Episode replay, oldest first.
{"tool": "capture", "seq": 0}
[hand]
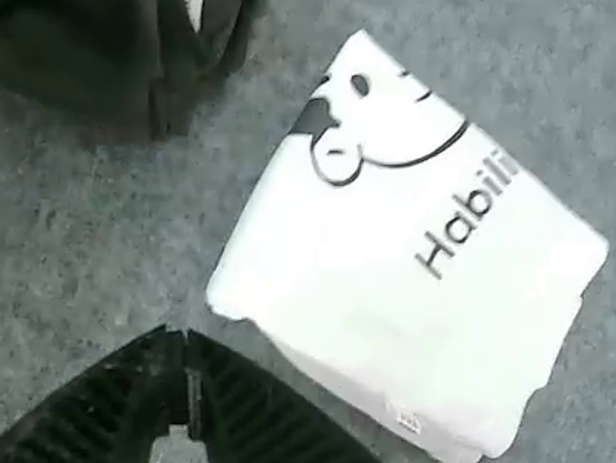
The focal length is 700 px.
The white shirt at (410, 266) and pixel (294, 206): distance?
Roughly 6.1 centimetres in a straight line.
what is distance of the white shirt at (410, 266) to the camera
Maybe 31.3 centimetres.
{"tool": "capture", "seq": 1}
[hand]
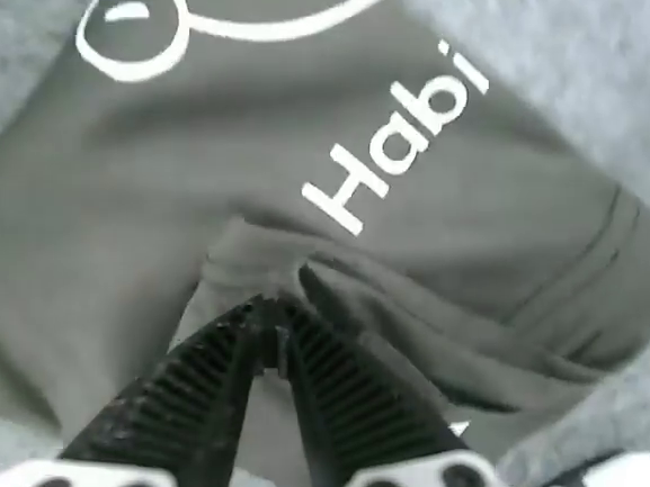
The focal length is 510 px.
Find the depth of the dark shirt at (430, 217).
Estimated at 15.0 centimetres.
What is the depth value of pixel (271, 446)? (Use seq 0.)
Looks like 10.4 centimetres.
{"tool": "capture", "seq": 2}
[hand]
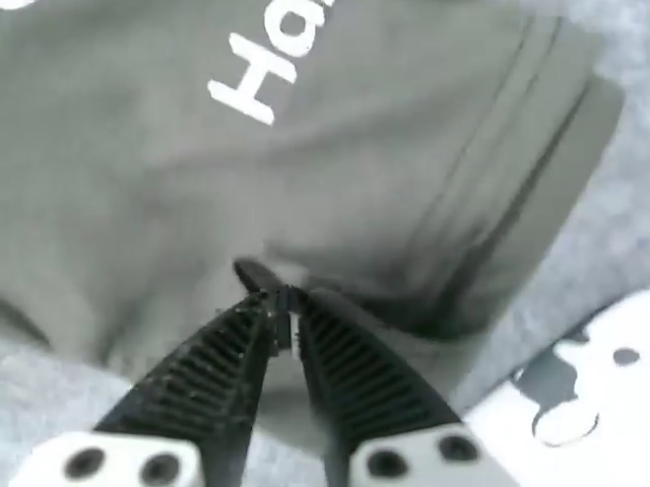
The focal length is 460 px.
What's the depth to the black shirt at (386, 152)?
It's 14.0 centimetres away.
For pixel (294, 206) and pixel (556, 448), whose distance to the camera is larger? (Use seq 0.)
Pixel (556, 448) sits farther back.
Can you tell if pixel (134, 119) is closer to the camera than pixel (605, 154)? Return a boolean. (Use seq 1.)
true
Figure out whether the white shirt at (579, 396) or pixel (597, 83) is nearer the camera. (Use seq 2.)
The nearer one is pixel (597, 83).
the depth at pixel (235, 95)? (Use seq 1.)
Close to 13.4 centimetres.
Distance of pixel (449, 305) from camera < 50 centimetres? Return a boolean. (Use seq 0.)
true
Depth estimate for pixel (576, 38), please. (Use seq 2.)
Maybe 13.4 centimetres.
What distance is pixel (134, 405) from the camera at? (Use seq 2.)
It's 8.7 centimetres away.
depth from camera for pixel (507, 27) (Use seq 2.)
I'd estimate 13.2 centimetres.
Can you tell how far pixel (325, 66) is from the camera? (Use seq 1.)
Roughly 13.4 centimetres from the viewpoint.
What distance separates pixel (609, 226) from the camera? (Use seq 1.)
Looks like 16.4 centimetres.
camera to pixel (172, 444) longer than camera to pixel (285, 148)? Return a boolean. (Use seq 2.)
false
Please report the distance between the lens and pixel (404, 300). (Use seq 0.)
30.9 centimetres.
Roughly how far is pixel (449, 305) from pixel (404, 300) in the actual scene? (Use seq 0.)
~2.3 centimetres
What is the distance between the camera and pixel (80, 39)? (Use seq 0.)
I'd estimate 24.9 centimetres.
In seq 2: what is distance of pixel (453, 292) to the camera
It's about 15.8 centimetres away.
